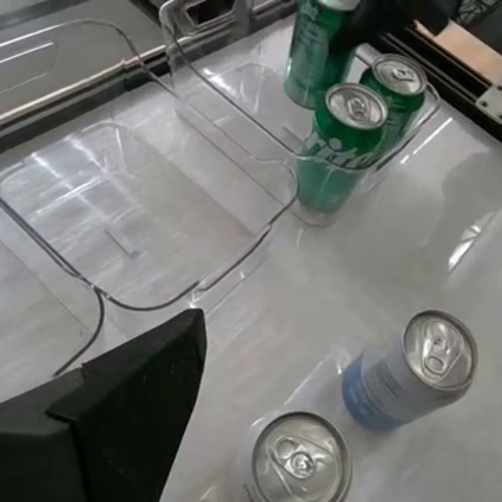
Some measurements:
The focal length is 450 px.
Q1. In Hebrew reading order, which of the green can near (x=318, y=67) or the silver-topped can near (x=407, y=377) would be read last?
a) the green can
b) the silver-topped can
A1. a)

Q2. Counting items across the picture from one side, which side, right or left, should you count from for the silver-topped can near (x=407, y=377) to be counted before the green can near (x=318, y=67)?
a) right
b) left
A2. a)

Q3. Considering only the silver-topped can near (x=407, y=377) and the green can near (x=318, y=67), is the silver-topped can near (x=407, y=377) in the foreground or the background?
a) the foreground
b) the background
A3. a)

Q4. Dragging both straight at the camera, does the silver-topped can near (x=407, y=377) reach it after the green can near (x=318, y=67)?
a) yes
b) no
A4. b)

